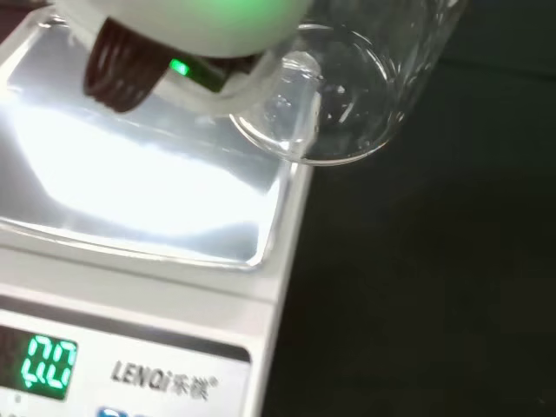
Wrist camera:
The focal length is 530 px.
Relative to the camera, pixel column 474, row 341 sits at a depth of 29.5 cm.
Relative to the camera, pixel column 83, row 225 sits at a depth of 24.8 cm.
Relative to the camera, pixel column 196, row 208 sits at a depth of 25.7 cm.
